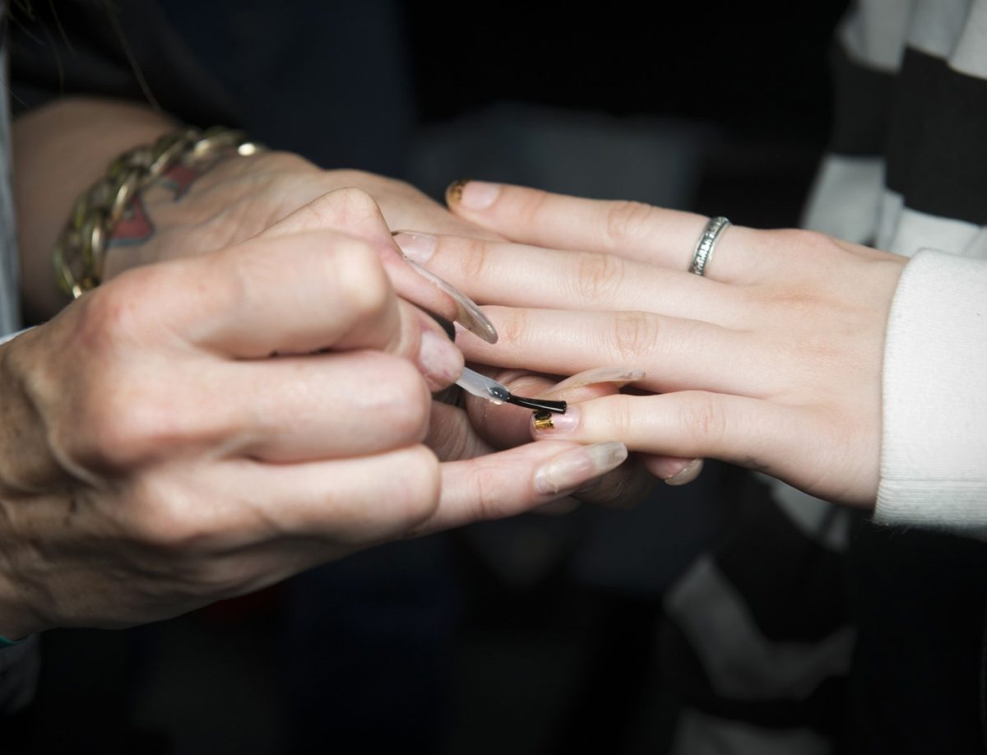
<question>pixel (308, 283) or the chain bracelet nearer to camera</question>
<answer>Going with pixel (308, 283).</answer>
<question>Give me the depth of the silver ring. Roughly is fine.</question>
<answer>Its depth is about 0.34 m.</answer>
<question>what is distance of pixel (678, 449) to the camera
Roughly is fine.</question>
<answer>Around 0.31 m.</answer>
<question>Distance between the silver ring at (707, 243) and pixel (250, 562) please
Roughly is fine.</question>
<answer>Roughly 0.15 m in a straight line.</answer>
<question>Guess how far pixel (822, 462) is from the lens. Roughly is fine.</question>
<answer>About 0.30 m from the camera.</answer>
